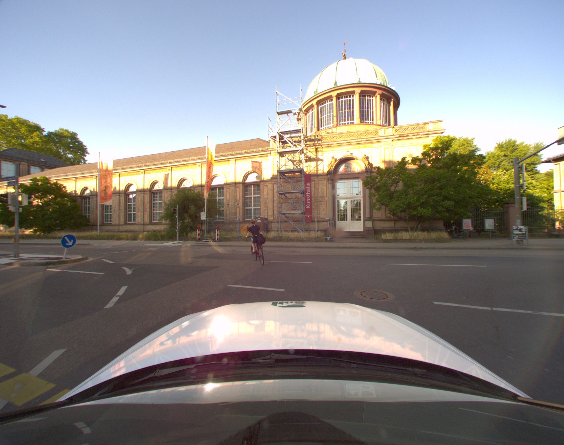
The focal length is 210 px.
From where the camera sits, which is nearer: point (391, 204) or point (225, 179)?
point (391, 204)

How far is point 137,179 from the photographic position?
3043cm

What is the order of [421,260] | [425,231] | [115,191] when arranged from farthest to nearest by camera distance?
[115,191], [425,231], [421,260]

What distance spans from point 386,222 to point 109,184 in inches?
1242

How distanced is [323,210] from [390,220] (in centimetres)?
638

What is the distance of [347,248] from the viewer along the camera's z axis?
14.5 metres

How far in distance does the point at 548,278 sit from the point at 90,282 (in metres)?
12.0

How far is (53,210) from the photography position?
91.5ft

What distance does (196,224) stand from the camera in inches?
861

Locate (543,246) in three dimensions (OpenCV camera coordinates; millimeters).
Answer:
(15769, 1522, 12899)

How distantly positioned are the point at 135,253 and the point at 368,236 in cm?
1830

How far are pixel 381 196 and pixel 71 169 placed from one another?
183 feet

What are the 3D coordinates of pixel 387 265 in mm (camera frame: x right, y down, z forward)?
(3641, 1560, 7535)

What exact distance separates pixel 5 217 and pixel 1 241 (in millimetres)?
2851

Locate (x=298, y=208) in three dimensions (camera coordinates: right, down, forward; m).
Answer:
(1.35, -1.33, 22.30)

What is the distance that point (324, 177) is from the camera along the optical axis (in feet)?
71.5

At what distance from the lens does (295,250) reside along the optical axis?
1322cm

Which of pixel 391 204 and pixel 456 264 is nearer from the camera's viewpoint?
pixel 456 264

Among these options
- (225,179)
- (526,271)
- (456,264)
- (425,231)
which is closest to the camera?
(526,271)

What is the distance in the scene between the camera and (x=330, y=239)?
679 inches

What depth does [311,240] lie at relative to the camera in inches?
695

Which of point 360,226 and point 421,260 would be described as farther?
point 360,226

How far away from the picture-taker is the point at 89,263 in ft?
28.3
